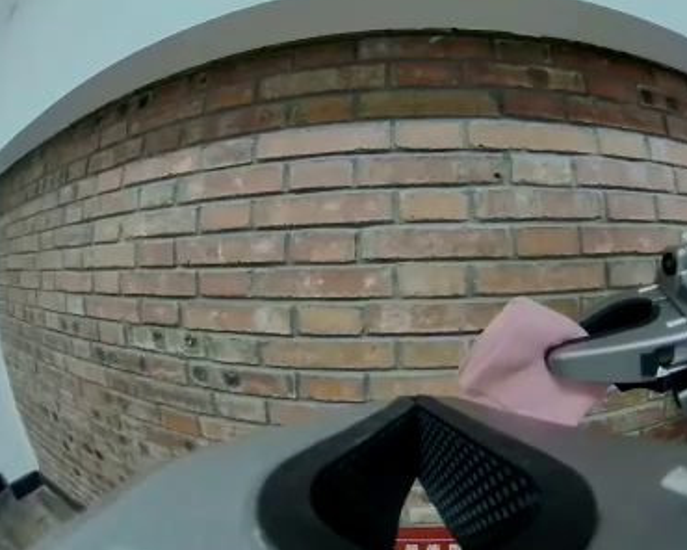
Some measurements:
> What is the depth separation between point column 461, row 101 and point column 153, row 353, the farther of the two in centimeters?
19
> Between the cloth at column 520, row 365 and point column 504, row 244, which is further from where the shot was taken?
point column 504, row 244
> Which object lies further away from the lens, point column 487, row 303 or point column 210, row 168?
point column 210, row 168
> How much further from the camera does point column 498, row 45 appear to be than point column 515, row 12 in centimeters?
9
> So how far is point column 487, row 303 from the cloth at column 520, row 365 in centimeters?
25
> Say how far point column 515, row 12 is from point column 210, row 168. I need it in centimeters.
58
